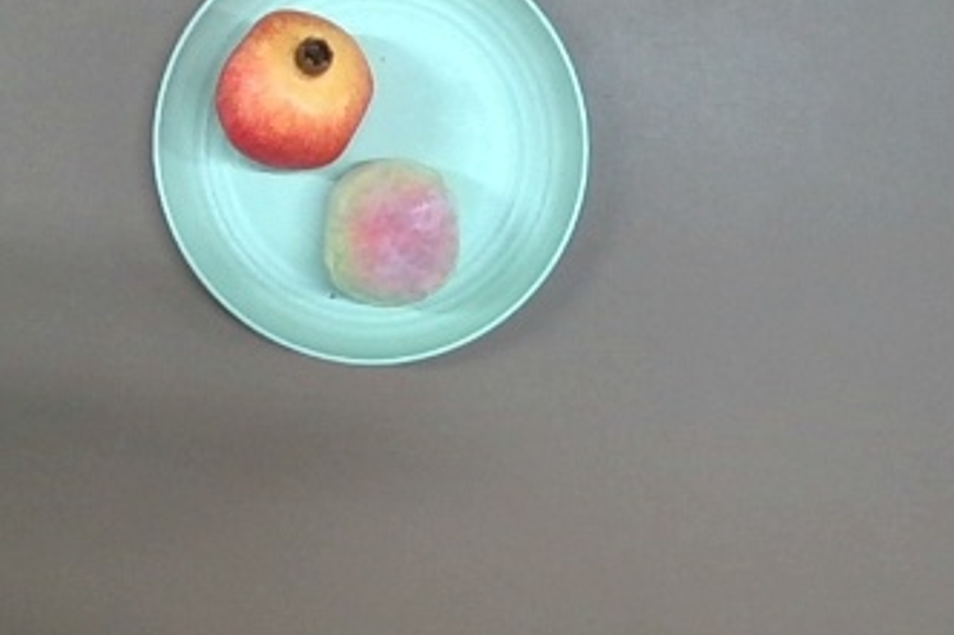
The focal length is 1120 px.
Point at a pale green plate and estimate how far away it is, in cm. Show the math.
Position in the image: (478, 102)
Edges: (153, 146), (587, 146)
Span in the image = 587 - 153 = 434 px
Physical span ≈ 22.4 cm
Distance = focal length * physical span / span in the image = 1120 * 22.4 / 434 = 57.8 cm
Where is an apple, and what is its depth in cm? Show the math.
Position in the image: (294, 87)
Edges: (259, 158), (329, 20)
Span in the image = sqrt((329 - 259)^2 + (158 - 20)^2) = 155 px
Physical span ≈ 7.4 cm
Distance = focal length * physical span / span in the image = 1120 * 7.4 / 155 = 53.5 cm
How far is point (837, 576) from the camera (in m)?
0.646
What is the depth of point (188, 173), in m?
0.578
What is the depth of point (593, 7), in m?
0.591
